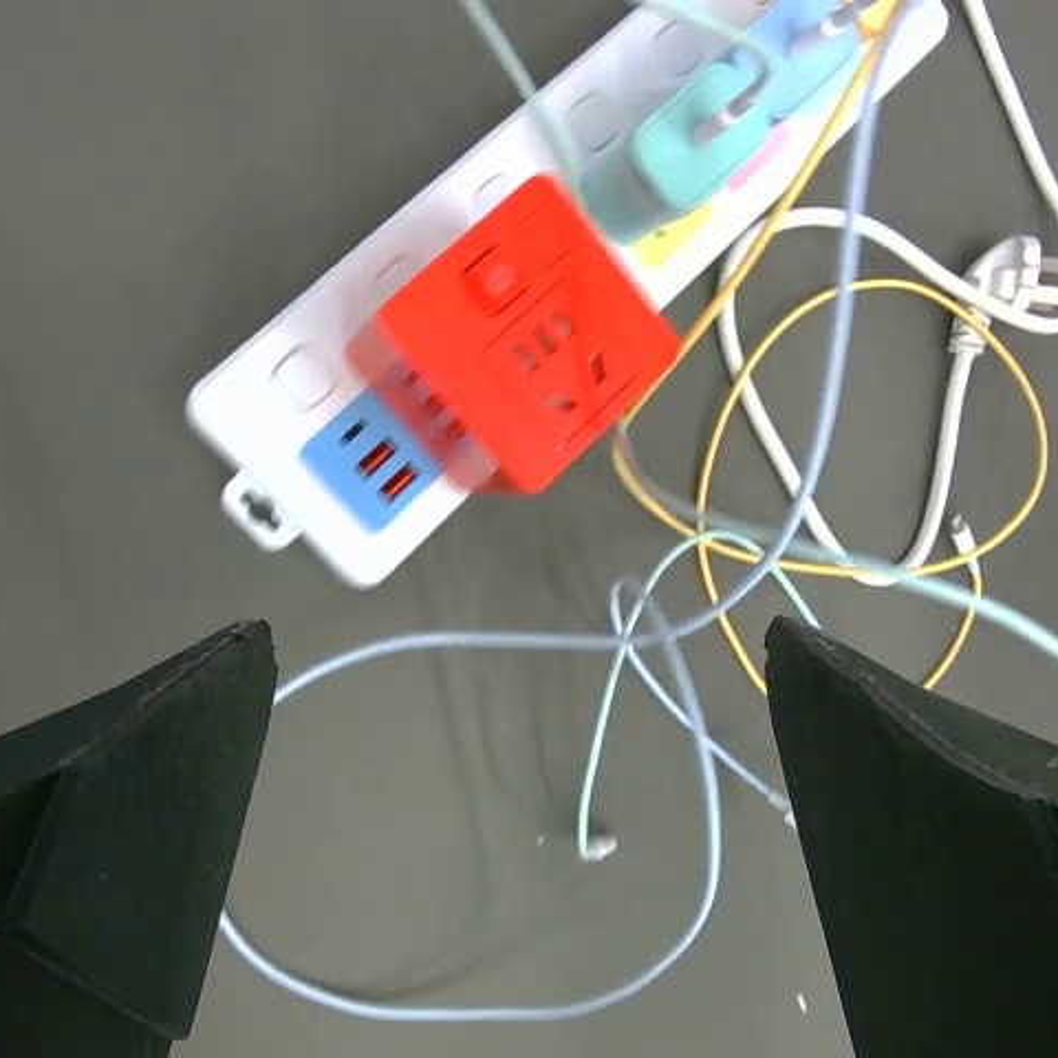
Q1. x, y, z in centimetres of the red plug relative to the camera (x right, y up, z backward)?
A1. (0.3, 4.6, -20.9)

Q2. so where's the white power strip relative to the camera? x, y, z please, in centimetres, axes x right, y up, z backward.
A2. (-6.5, 4.2, -24.9)

